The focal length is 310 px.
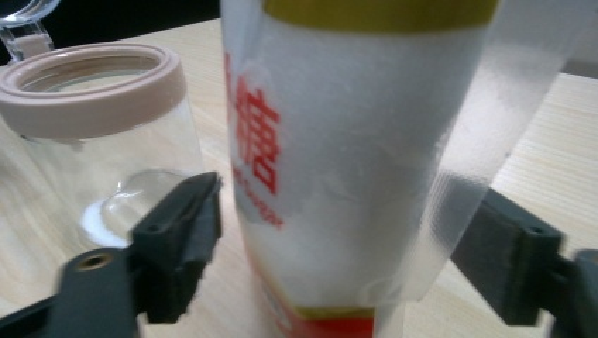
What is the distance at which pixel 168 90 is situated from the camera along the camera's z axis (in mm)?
141

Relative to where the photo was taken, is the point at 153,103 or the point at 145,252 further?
the point at 153,103

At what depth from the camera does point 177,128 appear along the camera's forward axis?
0.515 ft

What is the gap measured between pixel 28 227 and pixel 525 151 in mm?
355

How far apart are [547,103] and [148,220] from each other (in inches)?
14.78

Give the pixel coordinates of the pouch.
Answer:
(353, 161)

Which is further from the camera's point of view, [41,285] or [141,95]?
[41,285]

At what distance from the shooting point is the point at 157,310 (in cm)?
6.9

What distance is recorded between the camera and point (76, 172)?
142mm

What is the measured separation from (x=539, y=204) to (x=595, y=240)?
3.2 centimetres

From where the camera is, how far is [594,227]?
0.18m

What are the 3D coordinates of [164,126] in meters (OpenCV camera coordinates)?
(-0.064, -0.021, 0.147)

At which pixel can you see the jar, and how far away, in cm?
[90, 141], 13.0 cm

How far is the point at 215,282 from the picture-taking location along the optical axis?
157 mm

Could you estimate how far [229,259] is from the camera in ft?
0.55

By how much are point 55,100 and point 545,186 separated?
28.3cm

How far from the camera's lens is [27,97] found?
11.9 centimetres

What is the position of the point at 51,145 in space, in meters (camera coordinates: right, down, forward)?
(-0.105, -0.010, 0.129)

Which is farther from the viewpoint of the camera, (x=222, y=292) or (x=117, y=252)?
(x=222, y=292)
